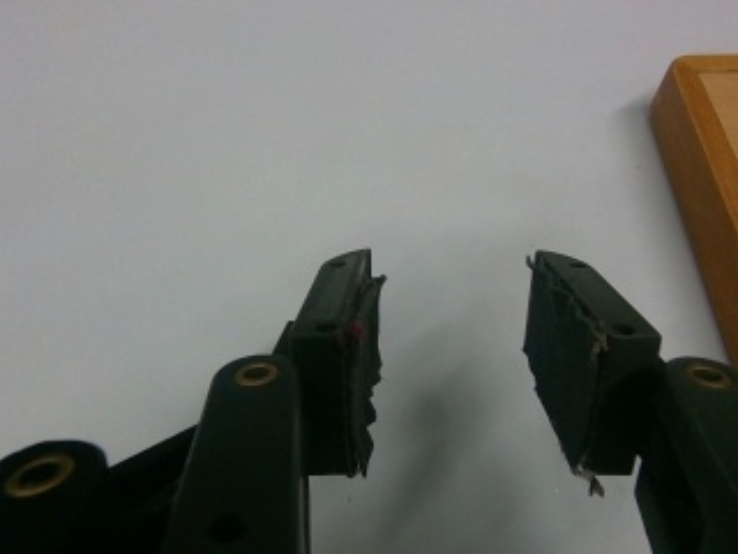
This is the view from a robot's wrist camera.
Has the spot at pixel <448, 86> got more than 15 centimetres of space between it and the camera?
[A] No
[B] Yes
B
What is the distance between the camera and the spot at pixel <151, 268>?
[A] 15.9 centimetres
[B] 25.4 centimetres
A
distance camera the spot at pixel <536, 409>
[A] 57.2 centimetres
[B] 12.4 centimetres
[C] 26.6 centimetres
B
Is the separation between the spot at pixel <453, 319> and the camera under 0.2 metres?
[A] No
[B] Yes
B
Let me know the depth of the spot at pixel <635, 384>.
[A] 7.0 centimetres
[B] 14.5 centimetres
A
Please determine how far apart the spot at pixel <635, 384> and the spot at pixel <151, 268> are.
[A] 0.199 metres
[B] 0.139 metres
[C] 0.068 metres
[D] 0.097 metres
B
